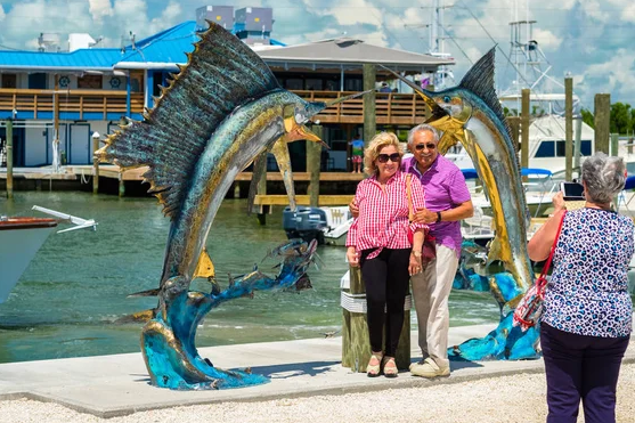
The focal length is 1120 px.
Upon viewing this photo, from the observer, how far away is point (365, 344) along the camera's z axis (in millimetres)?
8193

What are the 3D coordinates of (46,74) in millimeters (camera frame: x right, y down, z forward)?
(-15227, -7677, 62810)

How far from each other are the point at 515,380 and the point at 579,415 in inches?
46.9

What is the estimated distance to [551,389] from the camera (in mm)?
5392

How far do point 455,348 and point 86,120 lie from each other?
172ft

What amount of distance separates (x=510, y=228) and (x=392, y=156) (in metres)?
1.97

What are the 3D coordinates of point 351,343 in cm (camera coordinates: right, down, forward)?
(25, 98, 827)

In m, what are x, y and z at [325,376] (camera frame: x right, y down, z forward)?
(0.06, 1.19, 8.05)

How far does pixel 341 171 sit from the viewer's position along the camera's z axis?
49.4 meters

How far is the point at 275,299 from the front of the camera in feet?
61.0

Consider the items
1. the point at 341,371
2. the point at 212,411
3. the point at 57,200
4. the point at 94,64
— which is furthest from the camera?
the point at 94,64

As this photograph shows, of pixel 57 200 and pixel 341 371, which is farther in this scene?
pixel 57 200

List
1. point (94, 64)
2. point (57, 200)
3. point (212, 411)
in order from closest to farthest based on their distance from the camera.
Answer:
point (212, 411) → point (57, 200) → point (94, 64)

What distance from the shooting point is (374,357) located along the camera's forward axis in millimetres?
7993

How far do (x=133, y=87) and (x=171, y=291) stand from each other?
5421 centimetres

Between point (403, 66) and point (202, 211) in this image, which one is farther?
point (403, 66)

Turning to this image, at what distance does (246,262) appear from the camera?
84.3ft

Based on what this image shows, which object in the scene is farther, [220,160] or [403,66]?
[403,66]

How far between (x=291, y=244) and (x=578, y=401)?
3.29 metres

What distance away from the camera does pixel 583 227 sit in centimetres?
534

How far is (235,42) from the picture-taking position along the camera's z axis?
7761 millimetres

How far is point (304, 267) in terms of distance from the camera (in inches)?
322

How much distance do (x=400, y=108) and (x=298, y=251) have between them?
122 ft
